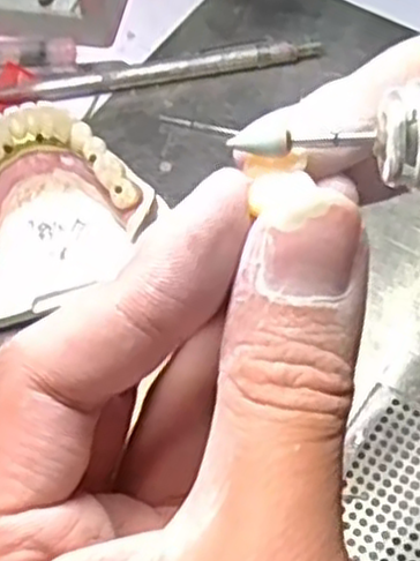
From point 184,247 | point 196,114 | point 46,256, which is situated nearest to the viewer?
point 184,247

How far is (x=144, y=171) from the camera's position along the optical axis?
31.9cm

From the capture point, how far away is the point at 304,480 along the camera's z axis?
0.118 metres

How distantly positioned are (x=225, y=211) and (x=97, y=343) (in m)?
0.027

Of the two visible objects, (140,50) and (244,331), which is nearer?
(244,331)

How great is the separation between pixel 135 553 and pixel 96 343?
32mm

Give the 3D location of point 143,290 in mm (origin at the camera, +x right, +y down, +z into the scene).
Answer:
(-10, 1, 124)

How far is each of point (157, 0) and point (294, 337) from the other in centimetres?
27.6

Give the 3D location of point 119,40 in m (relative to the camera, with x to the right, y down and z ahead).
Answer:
(-0.038, -0.100, 0.356)

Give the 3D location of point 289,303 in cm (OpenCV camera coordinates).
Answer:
(1.2, 0.3, 12.6)

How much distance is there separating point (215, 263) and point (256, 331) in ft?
0.039

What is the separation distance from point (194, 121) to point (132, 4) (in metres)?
0.073

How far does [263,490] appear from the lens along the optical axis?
0.384 ft

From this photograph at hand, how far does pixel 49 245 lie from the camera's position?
290 millimetres

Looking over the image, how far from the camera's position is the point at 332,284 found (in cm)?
12.7

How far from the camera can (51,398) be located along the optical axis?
0.418 feet

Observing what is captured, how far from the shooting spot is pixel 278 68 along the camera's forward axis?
1.116 feet

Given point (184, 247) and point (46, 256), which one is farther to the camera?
point (46, 256)

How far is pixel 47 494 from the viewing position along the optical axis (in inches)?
4.99

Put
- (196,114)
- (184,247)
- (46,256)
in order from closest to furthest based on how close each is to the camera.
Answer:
(184,247), (46,256), (196,114)

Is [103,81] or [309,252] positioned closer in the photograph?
[309,252]

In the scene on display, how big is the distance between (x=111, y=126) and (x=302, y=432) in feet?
0.763

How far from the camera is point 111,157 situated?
282 mm
